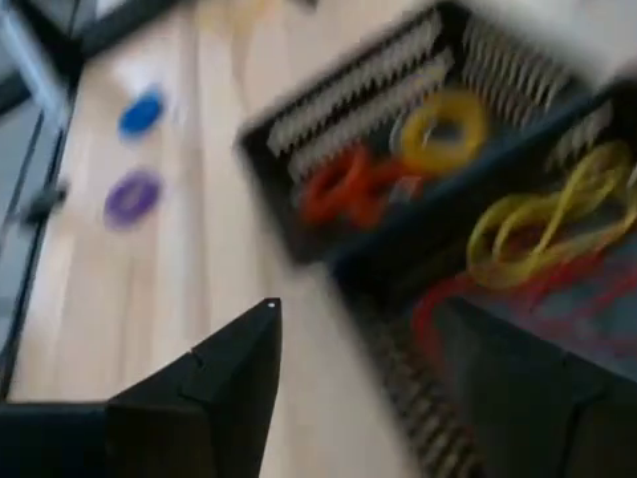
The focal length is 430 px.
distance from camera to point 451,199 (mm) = 181
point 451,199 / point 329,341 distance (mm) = 101
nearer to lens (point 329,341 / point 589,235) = point 589,235
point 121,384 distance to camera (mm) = 278
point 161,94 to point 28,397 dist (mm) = 300
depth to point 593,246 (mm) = 191
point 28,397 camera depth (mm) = 310
